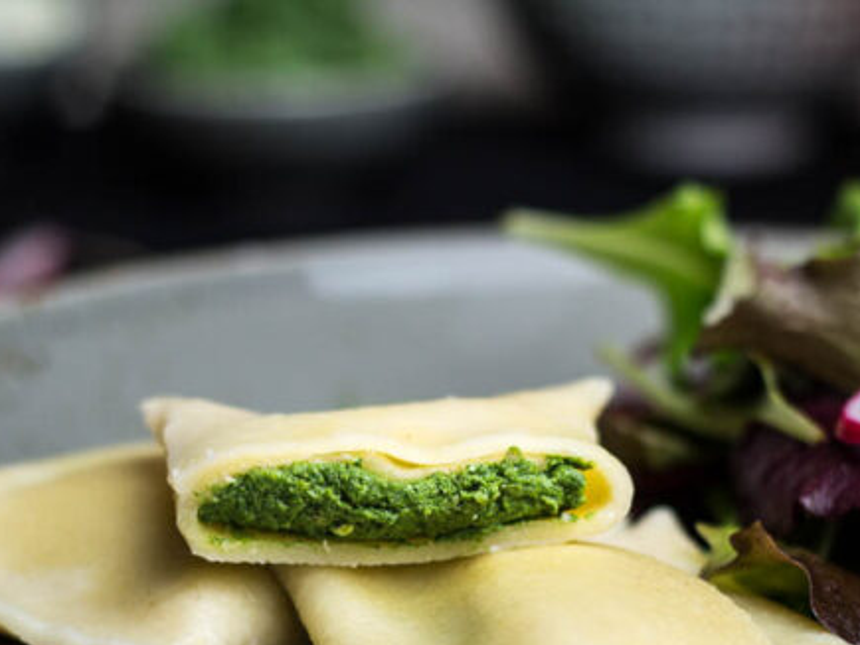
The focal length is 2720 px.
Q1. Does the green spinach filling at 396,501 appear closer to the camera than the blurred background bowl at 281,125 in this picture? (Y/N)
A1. Y

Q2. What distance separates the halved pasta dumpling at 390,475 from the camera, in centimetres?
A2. Looks like 38.3 cm.

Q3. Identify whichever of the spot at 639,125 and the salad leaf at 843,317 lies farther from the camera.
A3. The spot at 639,125, it's more distant.

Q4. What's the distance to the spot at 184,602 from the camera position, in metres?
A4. Looks like 0.388 m.

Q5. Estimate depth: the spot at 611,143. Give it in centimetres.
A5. Close to 98.9 cm.

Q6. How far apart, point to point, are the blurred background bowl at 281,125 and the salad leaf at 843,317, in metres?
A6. I'd say 0.457 m.

